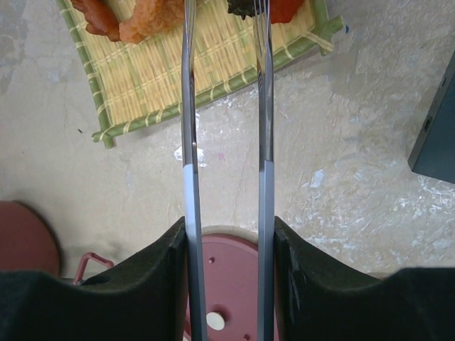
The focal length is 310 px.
<question>In order to align with the food seen at x=102, y=26, should the arm translate left or right?</question>
<answer>left</answer>
<question>Estimate the camera's range to the food seen at x=102, y=26. Answer in centimeters.</question>
<answer>about 24.8 centimeters</answer>
